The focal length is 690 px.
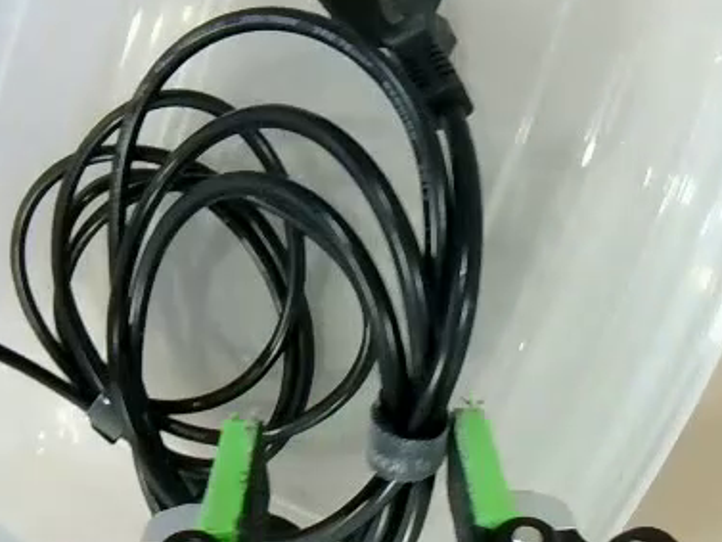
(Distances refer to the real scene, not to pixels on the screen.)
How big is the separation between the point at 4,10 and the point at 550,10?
0.174 metres

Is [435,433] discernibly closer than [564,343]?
Yes

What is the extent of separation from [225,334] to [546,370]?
0.118 m

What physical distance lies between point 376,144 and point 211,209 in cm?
5.9

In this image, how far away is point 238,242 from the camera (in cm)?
24.4

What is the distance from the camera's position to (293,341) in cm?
23.0

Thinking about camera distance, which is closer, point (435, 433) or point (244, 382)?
point (435, 433)

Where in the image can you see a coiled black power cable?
[382,190]

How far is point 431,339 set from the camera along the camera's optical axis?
0.504ft

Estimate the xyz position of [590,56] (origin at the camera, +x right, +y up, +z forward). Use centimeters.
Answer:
(7.4, 6.9, 20.9)

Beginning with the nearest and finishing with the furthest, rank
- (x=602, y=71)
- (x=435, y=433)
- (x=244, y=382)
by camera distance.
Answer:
(x=435, y=433) → (x=602, y=71) → (x=244, y=382)

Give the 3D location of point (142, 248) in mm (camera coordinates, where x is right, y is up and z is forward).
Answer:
(-68, 7, 208)

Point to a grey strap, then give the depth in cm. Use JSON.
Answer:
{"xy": [401, 443], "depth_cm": 15.1}

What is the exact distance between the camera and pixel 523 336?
0.237 m

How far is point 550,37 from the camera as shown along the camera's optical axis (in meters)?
0.210

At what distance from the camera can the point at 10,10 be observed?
0.189m

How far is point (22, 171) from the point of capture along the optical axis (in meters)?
0.228

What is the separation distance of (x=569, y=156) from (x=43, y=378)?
0.641 feet

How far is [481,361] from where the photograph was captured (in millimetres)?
242
